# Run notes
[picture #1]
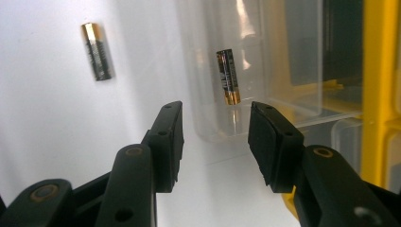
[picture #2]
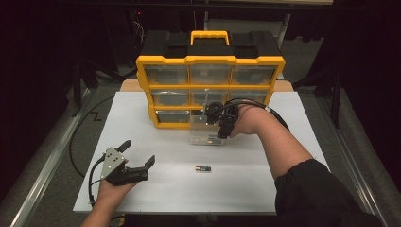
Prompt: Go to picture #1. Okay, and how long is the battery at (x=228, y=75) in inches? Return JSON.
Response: {"estimate_in": 2.0}

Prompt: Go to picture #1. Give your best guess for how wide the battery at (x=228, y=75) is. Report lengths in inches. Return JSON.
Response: {"estimate_in": 0.6}

